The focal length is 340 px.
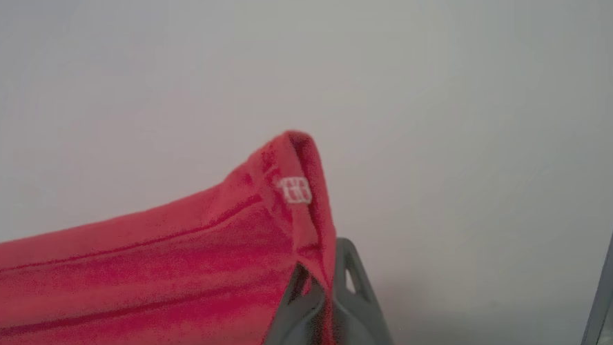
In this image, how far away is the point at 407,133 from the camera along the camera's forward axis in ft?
0.864

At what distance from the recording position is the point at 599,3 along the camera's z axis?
0.236 metres

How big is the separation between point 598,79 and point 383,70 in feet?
0.548

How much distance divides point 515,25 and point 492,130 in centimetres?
7.5

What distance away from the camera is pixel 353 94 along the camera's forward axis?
0.841ft

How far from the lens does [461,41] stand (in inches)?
9.44

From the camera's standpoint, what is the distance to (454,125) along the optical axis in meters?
0.258

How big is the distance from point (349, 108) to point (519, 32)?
130 millimetres

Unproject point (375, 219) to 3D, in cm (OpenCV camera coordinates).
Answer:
(6.5, 4.4, 31.3)

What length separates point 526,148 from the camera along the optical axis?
10.43 inches

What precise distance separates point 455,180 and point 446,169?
1.5 cm

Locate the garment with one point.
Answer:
(88, 289)

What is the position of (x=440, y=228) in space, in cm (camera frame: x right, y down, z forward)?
(12.7, 5.3, 31.3)

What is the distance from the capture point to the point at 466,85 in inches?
9.62

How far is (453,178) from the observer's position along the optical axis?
0.282 m
